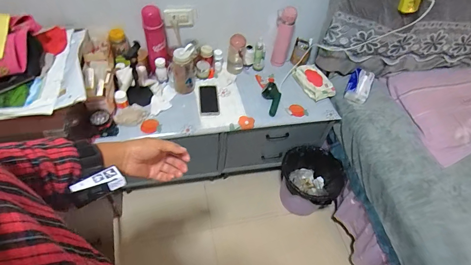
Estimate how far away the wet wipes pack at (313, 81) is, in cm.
133.2
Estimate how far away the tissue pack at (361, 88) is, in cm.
128.0
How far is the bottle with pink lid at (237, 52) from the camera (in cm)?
130.9
